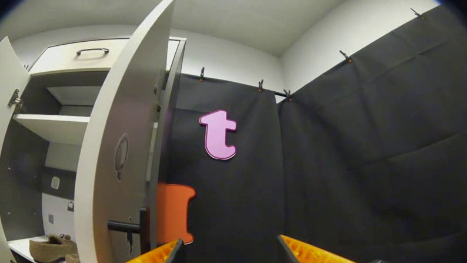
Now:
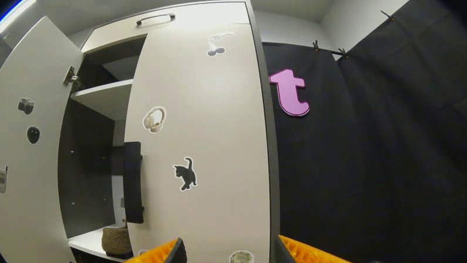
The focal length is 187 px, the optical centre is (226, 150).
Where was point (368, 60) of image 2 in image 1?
[309, 105]
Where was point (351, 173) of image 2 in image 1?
[269, 220]
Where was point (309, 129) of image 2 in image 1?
[230, 174]
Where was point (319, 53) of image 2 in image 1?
[261, 94]
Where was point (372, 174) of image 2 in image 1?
[292, 222]
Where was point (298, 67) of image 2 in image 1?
[233, 109]
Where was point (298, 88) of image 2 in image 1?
[228, 131]
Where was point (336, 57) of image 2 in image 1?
[278, 100]
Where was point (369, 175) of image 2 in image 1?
[289, 223]
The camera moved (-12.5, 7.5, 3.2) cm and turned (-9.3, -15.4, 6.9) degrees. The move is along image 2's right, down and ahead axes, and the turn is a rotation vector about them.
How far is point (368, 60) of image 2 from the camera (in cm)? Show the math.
Match in image 1: (309, 105)
Lens distortion: too large to triangulate
Depth by eye ≈ 60.1 cm
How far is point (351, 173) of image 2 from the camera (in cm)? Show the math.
Match in image 1: (269, 220)
Lens distortion: too large to triangulate
Depth by eye ≈ 68.3 cm
